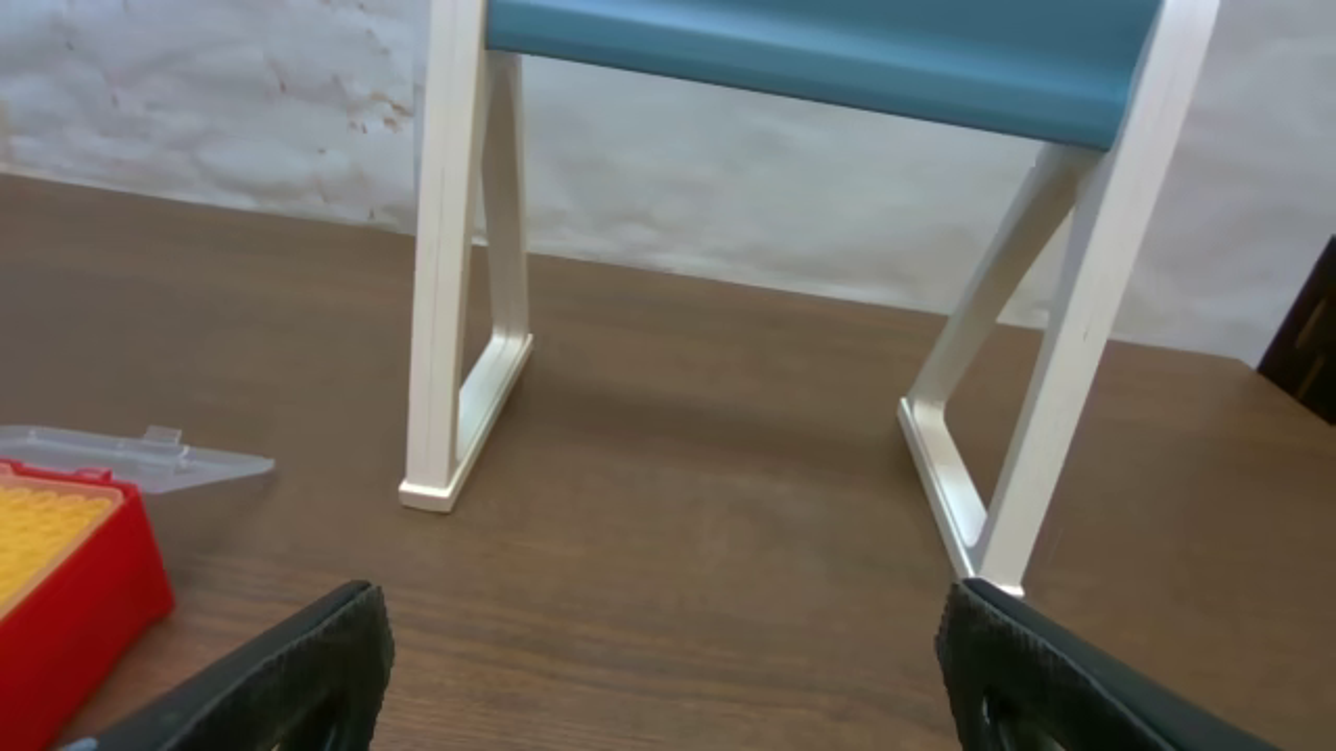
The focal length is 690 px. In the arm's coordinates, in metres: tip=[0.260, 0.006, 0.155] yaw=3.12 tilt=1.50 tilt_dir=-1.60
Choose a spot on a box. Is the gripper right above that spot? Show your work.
Box: pixel (63, 564)
Spot straight below the gripper: below the picture
Gap right in the picture ≈ -0.182 m
Gap up in the picture ≈ 0.082 m
Picture right, in the arm's axes = (cos(yaw), sin(yaw)) = (cos(3.12), sin(3.12)) = (-1.000, 0.022)
Picture up, in the arm's axes = (-sin(yaw), cos(yaw)) = (-0.022, -1.000)
Move = gap right * picture right + gap up * picture up = -0.182 * (-1.000, 0.022) + 0.082 * (-0.022, -1.000) = (0.180, -0.086) m
New position = tip + move = (0.260, 0.006) + (0.180, -0.086) = (0.440, -0.080) m
Length of the move = sqrt(0.180^2 + (-0.086)^2) = 0.199 m
Lined up (within 0.02 m)? 0.199 >= 0.02, so no
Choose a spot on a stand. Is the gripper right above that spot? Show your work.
Stand: pixel (815, 53)
Spot straight below the gripper: below the picture
Gap right in the picture ≈ 0.048 m
Gap up in the picture ≈ 0.234 m
Picture right, in the arm's axes = (cos(yaw), sin(yaw)) = (cos(3.12), sin(3.12)) = (-1.000, 0.022)
Picture up, in the arm's axes = (-sin(yaw), cos(yaw)) = (-0.022, -1.000)
Move = gap right * picture right + gap up * picture up = 0.048 * (-1.000, 0.022) + 0.234 * (-0.022, -1.000) = (-0.053, -0.233) m
New position = tip + move = (0.260, 0.006) + (-0.053, -0.233) = (0.207, -0.227) m
Length of the move = sqrt((-0.053)^2 + (-0.233)^2) = 0.239 m
Lined up (within 0.02 m)? 0.239 >= 0.02, so no
